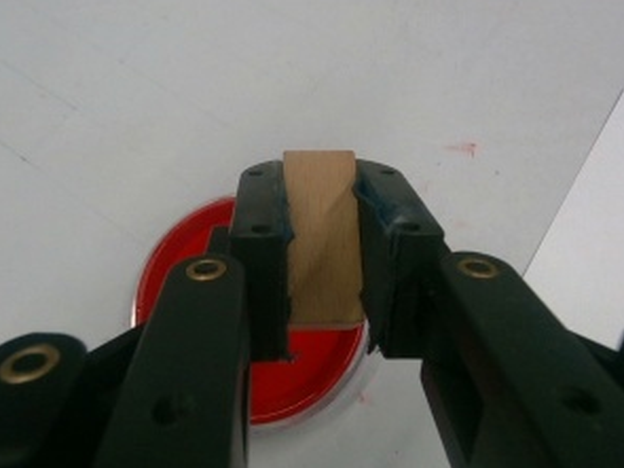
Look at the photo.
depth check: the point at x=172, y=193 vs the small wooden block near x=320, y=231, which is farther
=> Farther: the point at x=172, y=193
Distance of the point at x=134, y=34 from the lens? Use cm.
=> Roughly 20.4 centimetres from the viewpoint.
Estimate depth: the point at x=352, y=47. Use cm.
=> I'd estimate 19.9 centimetres.
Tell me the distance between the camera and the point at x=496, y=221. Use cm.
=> Estimated at 17.1 centimetres.
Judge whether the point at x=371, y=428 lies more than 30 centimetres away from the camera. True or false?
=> false
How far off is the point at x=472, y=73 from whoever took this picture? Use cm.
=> 19.3 centimetres or so.
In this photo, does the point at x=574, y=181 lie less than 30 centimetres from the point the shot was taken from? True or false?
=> true
